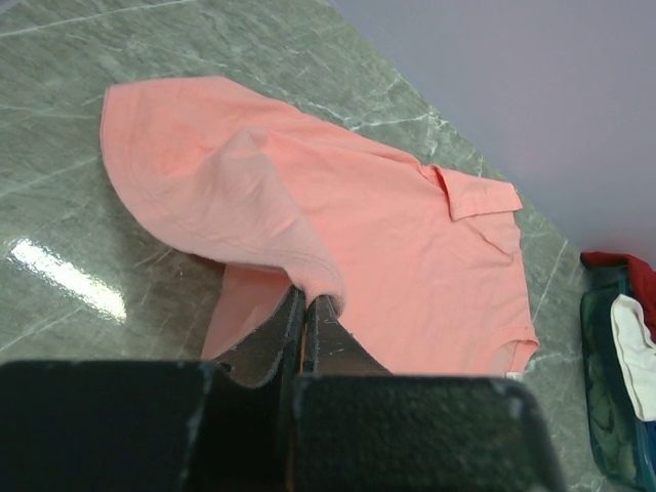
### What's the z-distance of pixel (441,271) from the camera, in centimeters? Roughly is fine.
54 cm

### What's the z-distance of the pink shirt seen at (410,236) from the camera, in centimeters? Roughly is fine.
52 cm

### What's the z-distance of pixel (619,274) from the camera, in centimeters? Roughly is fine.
64 cm

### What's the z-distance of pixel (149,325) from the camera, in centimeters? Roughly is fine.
34 cm

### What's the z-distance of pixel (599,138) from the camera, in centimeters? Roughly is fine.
56 cm

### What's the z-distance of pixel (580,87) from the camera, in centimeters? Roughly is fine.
52 cm

